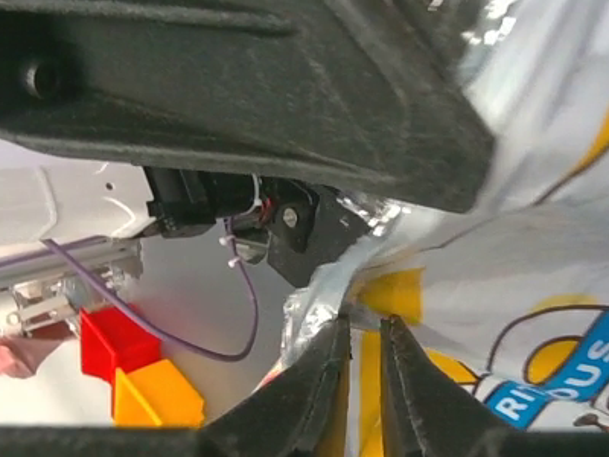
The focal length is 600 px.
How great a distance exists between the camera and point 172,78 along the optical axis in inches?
3.93

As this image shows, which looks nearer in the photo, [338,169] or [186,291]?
[338,169]

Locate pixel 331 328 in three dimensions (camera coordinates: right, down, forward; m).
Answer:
(0.006, 0.022, 0.130)

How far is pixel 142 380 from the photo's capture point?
887mm

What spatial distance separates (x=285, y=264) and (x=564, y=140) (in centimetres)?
56.3

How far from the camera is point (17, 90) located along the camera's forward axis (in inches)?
4.05

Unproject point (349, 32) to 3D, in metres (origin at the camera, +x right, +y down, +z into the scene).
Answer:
(0.006, -0.026, 0.080)

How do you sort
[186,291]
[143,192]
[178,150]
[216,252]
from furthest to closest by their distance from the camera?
[186,291] > [216,252] > [143,192] > [178,150]

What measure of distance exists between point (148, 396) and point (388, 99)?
0.85 m

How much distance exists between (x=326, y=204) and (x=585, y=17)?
50.0cm

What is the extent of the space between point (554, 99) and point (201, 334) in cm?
79.6

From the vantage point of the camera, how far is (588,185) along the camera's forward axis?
9.5cm

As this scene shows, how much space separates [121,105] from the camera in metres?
0.11

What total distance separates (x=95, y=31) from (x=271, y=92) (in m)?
0.03

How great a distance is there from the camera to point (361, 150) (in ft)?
0.30

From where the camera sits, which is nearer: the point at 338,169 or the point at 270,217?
the point at 338,169

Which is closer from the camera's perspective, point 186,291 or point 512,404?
point 512,404

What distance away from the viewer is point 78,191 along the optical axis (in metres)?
0.49

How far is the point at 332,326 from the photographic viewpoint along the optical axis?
13.1cm

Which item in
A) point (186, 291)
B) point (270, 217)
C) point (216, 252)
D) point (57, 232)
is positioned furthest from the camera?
point (186, 291)

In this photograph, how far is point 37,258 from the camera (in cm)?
87.6

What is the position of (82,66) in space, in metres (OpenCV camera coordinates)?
(-0.037, -0.027, 0.106)
